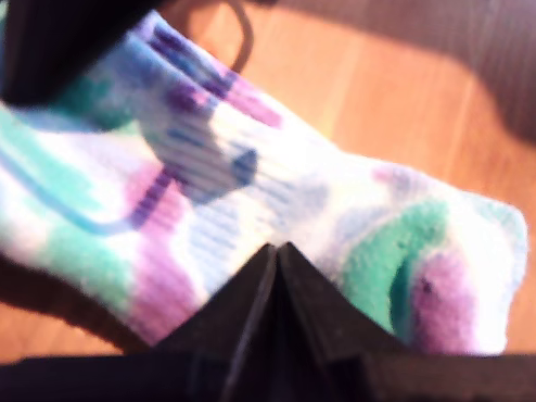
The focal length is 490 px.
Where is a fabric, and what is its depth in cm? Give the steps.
Pixel: (139, 188)
Edges: (143, 338), (270, 98)
Span in pixels = √((270 − 143)² + (338 − 98)²) = 272 px
Real span ≈ 7.6 cm
Distance = focal length × real span / span in pixels = 490 × 7.6 / 272 = 13.7 cm
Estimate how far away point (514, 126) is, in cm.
18.2
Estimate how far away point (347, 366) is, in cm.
6.4
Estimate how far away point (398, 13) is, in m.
0.185
